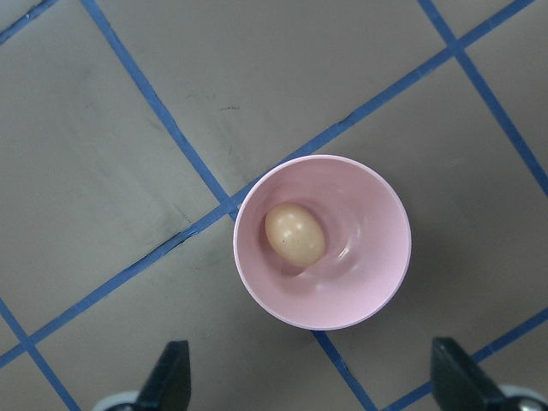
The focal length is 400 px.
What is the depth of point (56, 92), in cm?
35.9
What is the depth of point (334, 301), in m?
0.330
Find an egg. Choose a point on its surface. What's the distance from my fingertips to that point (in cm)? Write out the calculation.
Where the fingertips would meet: pixel (306, 349), depth ≈ 16.0 cm
Egg: pixel (295, 235), depth ≈ 32.8 cm
Forward = object depth - fingertip depth = 32.8 - 16.0 = 16.8 cm
Right of the fingertips ≈ 0.3 cm
Down from the fingertips ≈ -3.3 cm
Total distance = √(forward² + right² + down²) = √(16.8² + 0.3² + (-3.3)²) = 17.1 cm
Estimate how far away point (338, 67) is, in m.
0.345
